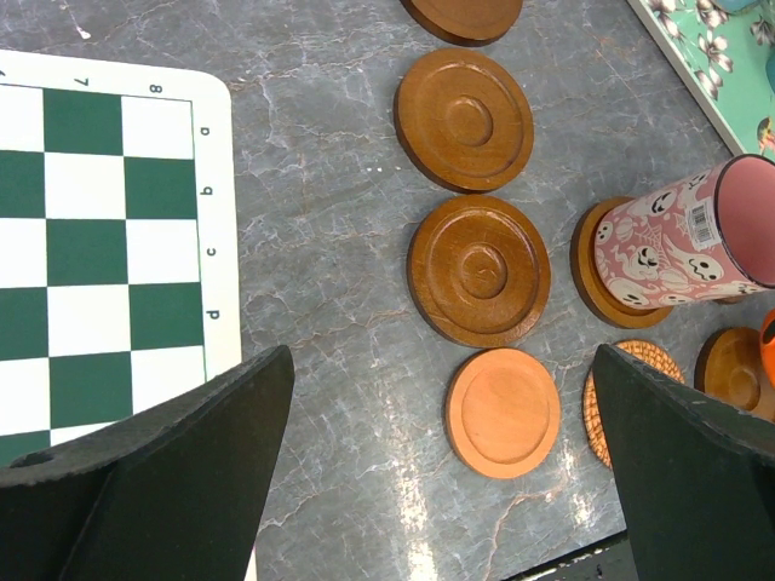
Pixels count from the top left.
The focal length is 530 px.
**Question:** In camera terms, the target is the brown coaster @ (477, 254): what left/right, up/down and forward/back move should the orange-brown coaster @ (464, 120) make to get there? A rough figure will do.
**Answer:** Right 9 millimeters; down 100 millimeters; back 12 millimeters.

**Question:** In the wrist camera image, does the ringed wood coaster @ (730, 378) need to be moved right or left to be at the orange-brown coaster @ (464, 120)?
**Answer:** Left.

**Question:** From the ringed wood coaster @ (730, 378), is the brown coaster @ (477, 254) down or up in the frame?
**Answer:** Up.

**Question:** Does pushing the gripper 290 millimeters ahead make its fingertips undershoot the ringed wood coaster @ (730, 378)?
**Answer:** No.

